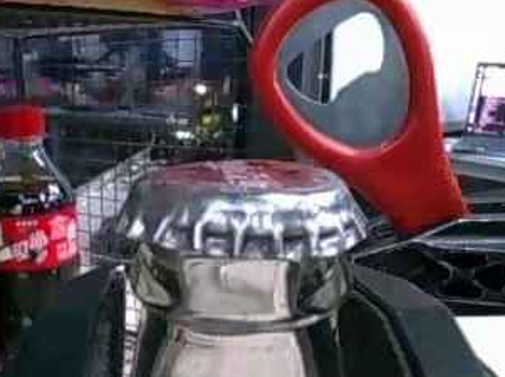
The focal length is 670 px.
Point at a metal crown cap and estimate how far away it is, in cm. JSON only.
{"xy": [223, 210], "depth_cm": 8.8}
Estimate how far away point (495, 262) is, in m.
0.147
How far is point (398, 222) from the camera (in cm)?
14.9
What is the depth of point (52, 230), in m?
0.411
